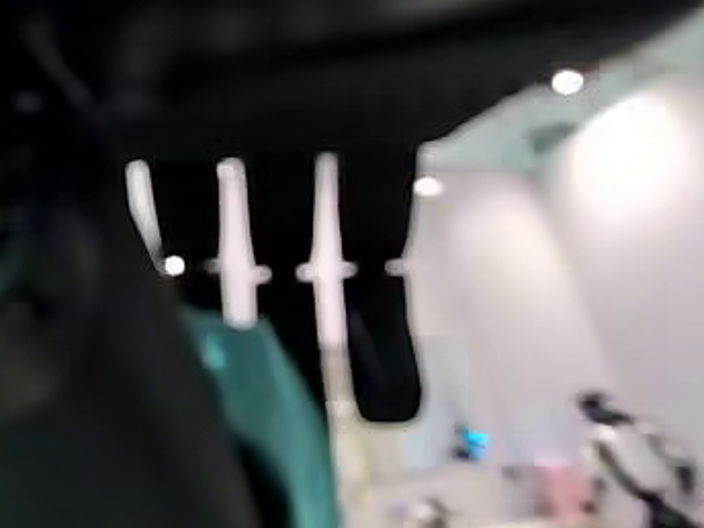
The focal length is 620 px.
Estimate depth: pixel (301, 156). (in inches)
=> 4.0
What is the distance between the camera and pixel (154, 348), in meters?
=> 0.059
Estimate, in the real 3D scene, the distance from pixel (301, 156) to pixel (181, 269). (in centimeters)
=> 4.9
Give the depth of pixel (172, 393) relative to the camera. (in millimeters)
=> 61
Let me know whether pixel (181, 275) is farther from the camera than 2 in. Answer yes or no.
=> yes
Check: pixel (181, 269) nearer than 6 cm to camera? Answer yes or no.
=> no
